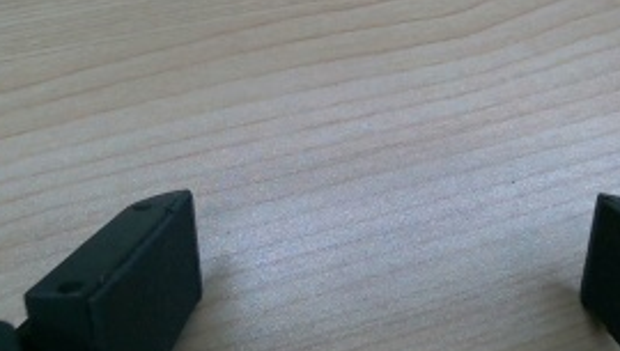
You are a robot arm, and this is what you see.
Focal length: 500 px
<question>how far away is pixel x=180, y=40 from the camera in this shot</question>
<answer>14.4 cm</answer>
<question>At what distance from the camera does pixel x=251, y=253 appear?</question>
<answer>11.1 cm</answer>
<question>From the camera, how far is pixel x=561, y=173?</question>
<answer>11.6 cm</answer>
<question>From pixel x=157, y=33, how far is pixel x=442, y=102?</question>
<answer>8.2 cm</answer>
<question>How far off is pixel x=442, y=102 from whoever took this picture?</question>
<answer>12.8 cm</answer>
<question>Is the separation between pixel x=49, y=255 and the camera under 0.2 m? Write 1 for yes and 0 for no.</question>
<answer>1</answer>
